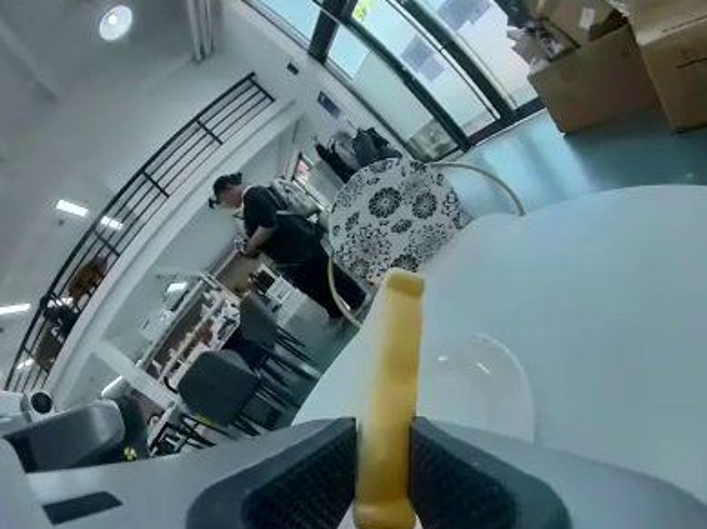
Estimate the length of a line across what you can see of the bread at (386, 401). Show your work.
Physical size ≈ 2.0 cm
Opposite edges: (368, 401), (417, 402)
Size in the image = √((417 - 368)² + (402 - 401)²) = 49 px
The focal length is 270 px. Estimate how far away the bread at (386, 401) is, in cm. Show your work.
Distance = focal length × physical size / size in the image = 270 × 2.0 / 49 = 11.0 cm
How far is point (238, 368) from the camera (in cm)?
140.9
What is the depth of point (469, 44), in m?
2.255
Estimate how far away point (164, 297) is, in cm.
484.6
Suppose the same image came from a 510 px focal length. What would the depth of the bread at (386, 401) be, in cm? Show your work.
Distance = focal length × physical size / size in the image = 510 × 2.0 / 49 = 20.8 cm
